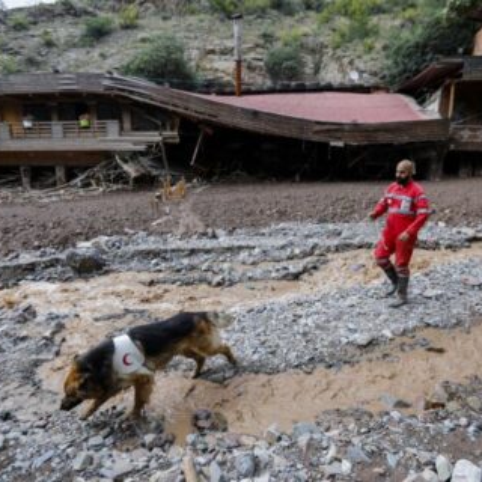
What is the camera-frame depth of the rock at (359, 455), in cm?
300.4
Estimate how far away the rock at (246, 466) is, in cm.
296.8
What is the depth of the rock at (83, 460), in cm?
313.0
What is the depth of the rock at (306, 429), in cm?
341.8
